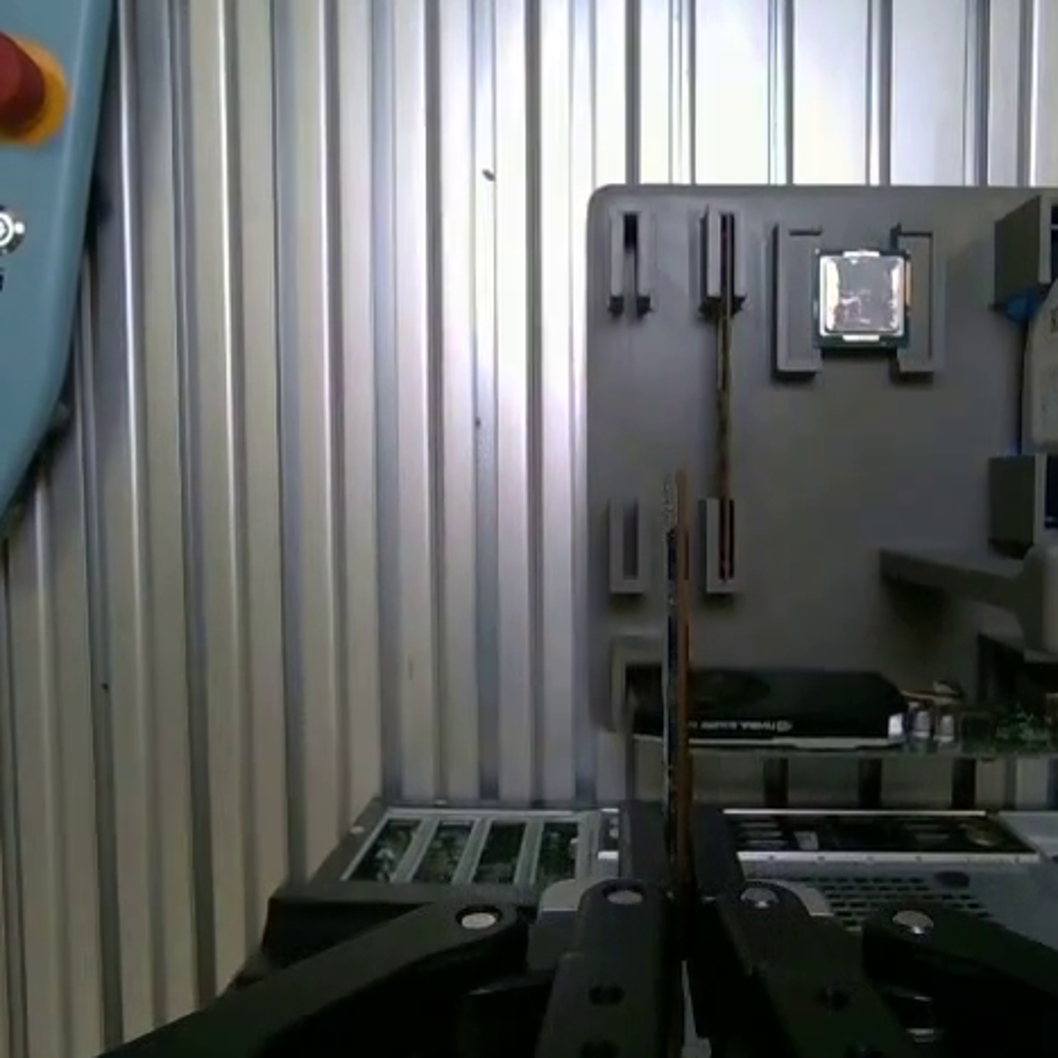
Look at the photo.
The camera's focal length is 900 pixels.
> What gripper opening do I need for the silver CPU chip located at 862,304? Tell me briefly.
roughly 3.3 centimetres
> please estimate depth for the silver CPU chip located at 862,304
Tell me briefly.
About 33.7 centimetres from the camera.
